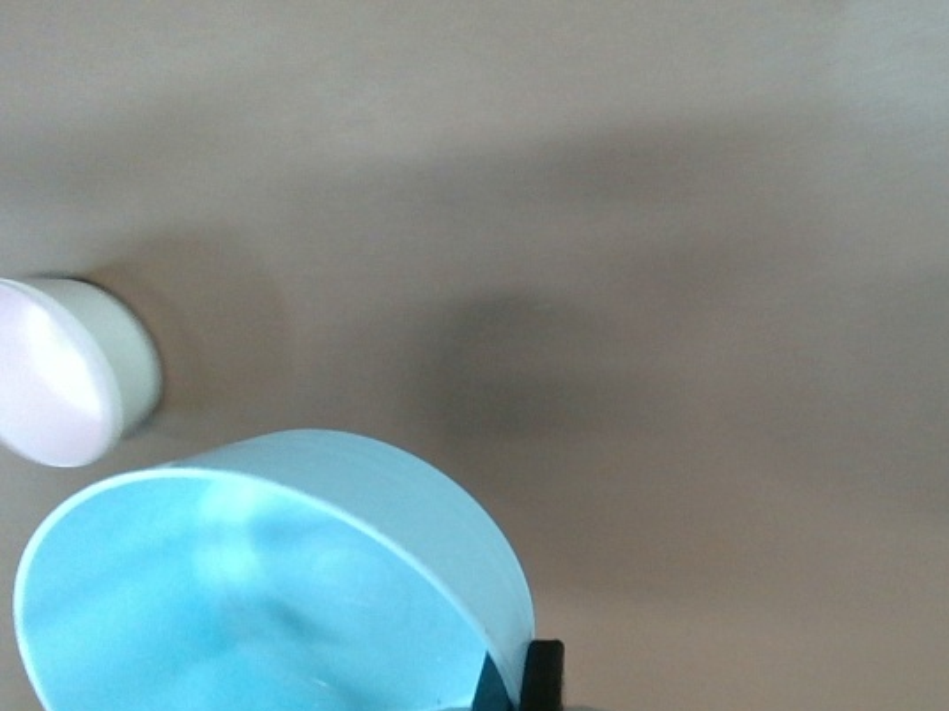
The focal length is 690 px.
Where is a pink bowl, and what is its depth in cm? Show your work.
Pixel: (54, 363)
Opposite edges: (81, 282), (81, 466)
Size in the image = 466 − 282 = 184 px
Real size ≈ 11.1 cm
Depth = focal length × real size / size in the image = 690 × 11.1 / 184 = 41.6 cm
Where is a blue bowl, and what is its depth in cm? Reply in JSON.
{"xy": [250, 619], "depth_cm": 18.5}
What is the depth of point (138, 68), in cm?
36.4
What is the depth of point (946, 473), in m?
0.318
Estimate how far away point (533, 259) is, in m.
0.339
